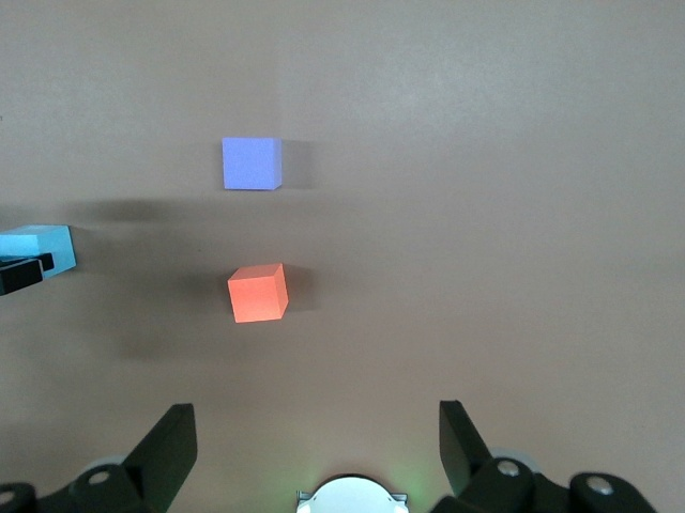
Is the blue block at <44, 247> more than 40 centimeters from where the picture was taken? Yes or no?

Yes

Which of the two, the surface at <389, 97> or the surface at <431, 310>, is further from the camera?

Probably the surface at <431, 310>.

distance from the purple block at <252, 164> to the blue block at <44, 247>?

I get 30.6 centimeters.

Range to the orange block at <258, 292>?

55.1 centimeters.

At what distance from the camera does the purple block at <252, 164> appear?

50.4 centimeters, roughly.

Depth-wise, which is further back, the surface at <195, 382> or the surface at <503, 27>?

The farther one is the surface at <195, 382>.

